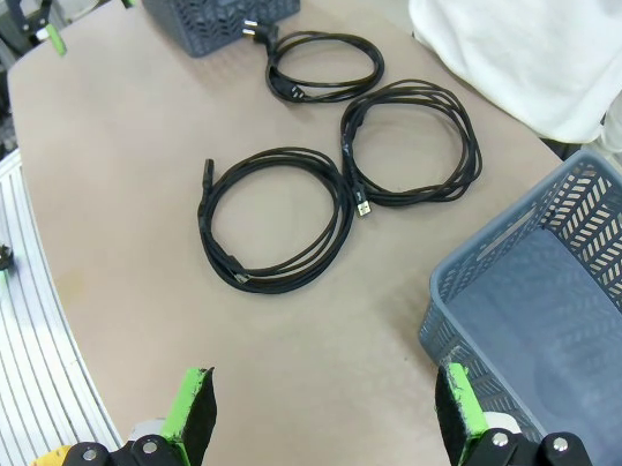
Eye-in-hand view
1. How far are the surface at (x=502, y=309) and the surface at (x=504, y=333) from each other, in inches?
1.0
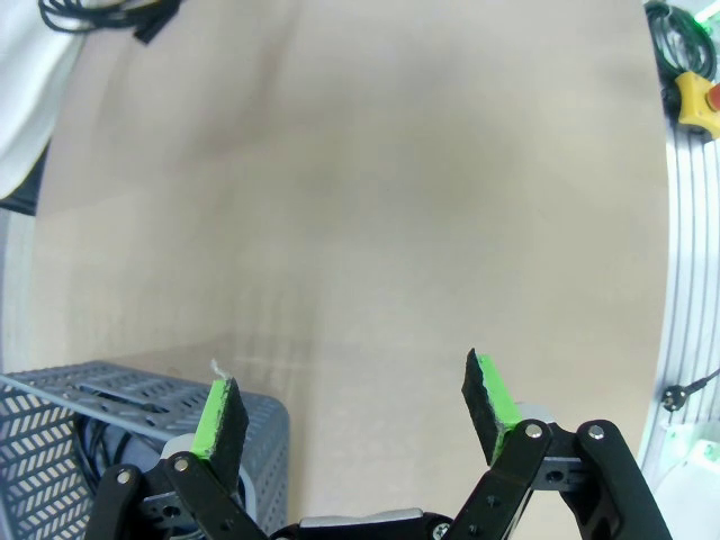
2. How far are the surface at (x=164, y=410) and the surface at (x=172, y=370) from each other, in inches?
3.6
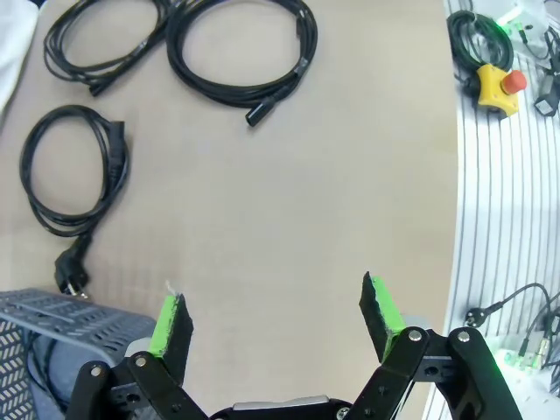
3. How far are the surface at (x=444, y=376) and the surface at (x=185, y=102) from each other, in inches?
12.9
